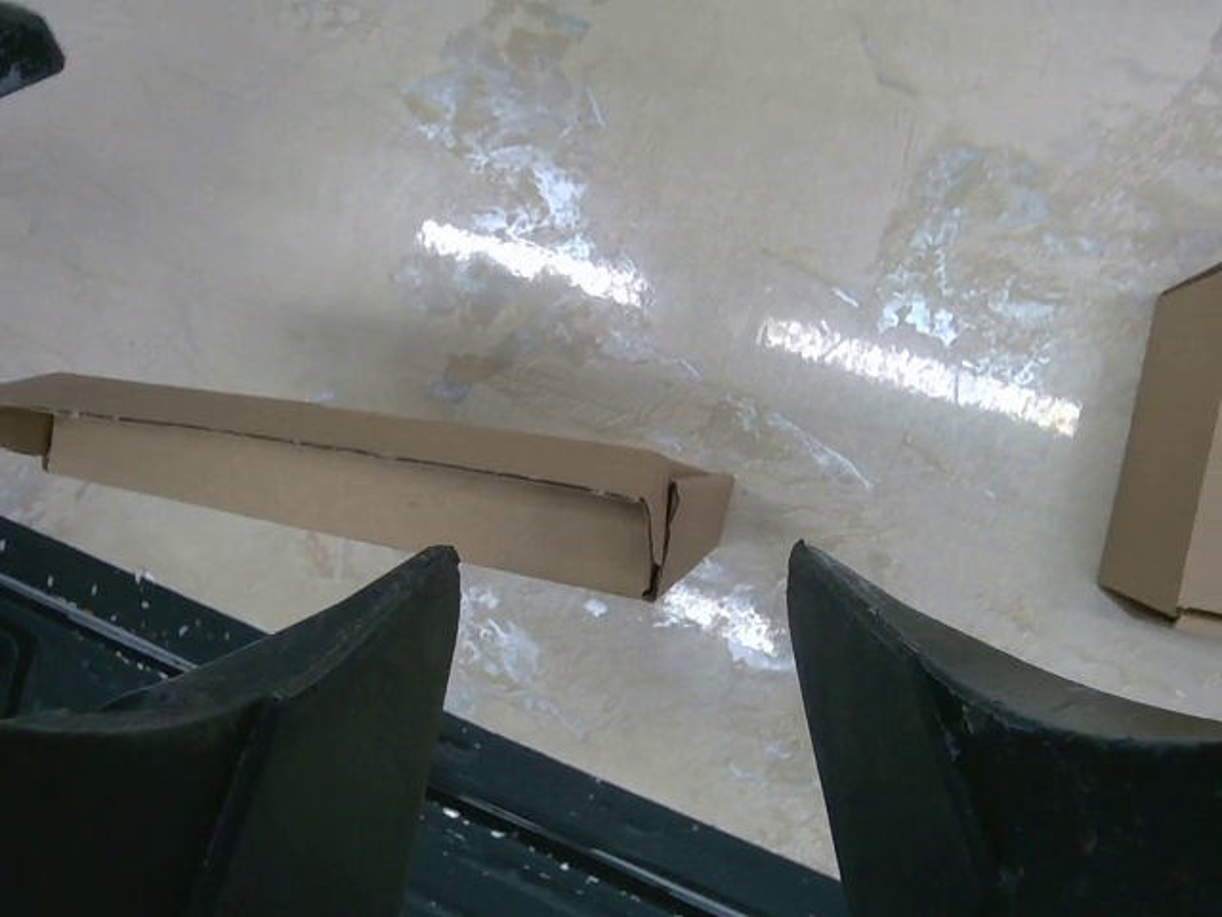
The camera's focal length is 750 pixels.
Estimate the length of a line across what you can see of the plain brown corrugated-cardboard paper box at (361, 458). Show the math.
Real span ≈ 3.3 cm
Endpoints: (346, 536), (370, 416)
Apparent span = √((370 − 346)² + (536 − 416)²) = 122 px
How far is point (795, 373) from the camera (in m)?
0.304
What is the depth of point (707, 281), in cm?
31.2
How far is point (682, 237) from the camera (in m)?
0.314
